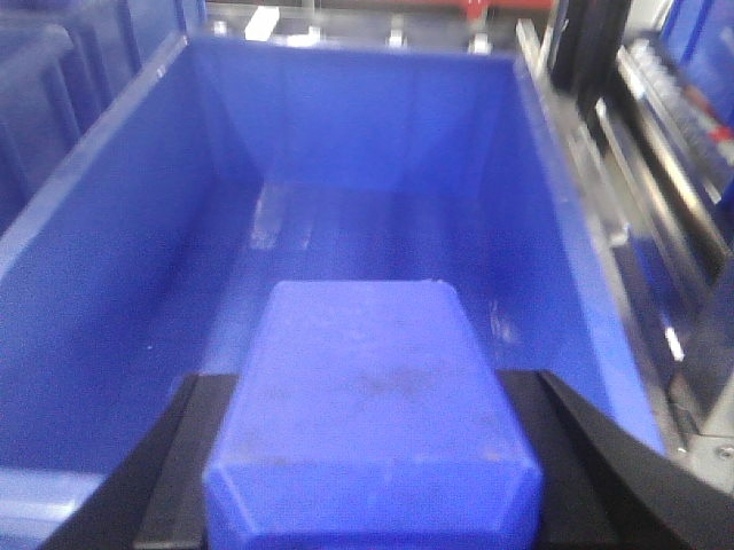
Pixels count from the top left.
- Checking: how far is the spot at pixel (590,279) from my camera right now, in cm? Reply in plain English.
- Its depth is about 33.3cm.
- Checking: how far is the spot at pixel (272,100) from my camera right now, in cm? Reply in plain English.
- Its depth is about 60.1cm.
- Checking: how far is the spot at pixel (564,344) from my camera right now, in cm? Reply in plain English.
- Its depth is about 34.0cm.
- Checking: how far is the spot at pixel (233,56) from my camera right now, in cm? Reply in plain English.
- Its depth is about 57.3cm.
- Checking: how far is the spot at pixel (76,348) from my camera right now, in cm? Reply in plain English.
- Its depth is about 38.7cm.
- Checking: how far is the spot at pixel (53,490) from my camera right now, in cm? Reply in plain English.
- Its depth is about 23.4cm.
